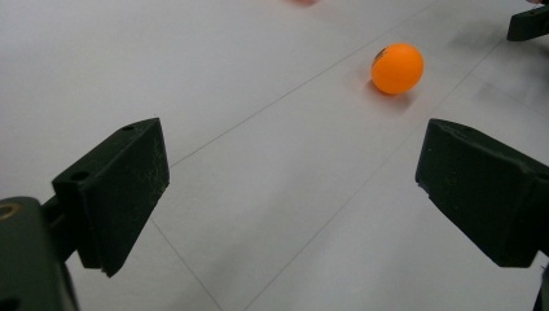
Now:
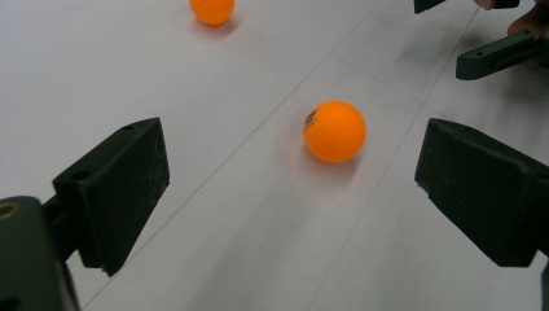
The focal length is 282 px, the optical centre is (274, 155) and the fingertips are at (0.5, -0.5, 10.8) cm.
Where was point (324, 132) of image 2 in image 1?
[390, 64]
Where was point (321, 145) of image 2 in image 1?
[386, 77]
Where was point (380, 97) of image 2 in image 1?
[431, 63]
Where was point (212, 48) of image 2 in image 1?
[297, 13]
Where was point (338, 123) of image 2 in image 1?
[403, 56]
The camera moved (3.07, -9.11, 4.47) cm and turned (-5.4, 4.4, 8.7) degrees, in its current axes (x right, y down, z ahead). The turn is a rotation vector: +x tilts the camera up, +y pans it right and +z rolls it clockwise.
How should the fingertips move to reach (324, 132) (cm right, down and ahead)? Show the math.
Same point in image 1: (390, 64)
Lens distortion: small
Without the rotation = (390, 64) rotated by (5.4, -4.4, -8.7) degrees = (352, 21)
Disparity in y = 21 − 132 = -111 px
Pixels from centre = 21 − 155 = -134 px
Depth = (focal length × move down − pixels from centre × move ahead) ÷ disparity = (282 × (-9.11) − (-134) × 4.47) ÷ (-111) = (-2569.02 − (-598.98)) ÷ (-111) = -1970.04 ÷ (-111) = 17.7 cm
Right of the camera = (x − centre x) × depth ÷ focal length = (324 − 274) × 17.7 ÷ 282 = 3.1 cm
Down from the camera = (y − centre y) × depth ÷ focal length = (132 − 155) × 17.7 ÷ 282 = -1.4 cm
From the fingertips = (right, down, depth) − fingertips = (3.1, -1.4, 17.7) − (0.5, -0.5, 10.8) = (2.6, -0.9, 6.9) cm
If I closed now, would that point be between the fingertips? no
